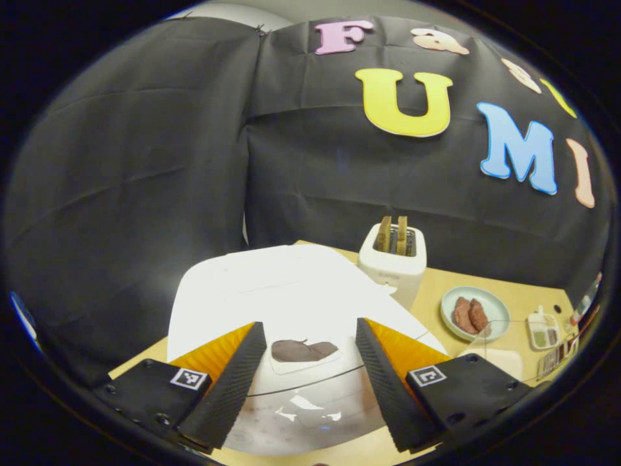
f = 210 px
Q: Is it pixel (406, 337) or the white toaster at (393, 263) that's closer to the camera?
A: pixel (406, 337)
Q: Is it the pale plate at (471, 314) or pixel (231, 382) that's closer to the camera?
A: pixel (231, 382)
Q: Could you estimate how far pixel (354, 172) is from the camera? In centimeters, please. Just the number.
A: 68.0
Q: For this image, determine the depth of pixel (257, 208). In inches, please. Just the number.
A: 36.2
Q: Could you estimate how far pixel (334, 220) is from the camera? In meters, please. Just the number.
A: 0.780
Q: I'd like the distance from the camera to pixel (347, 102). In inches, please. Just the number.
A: 23.2
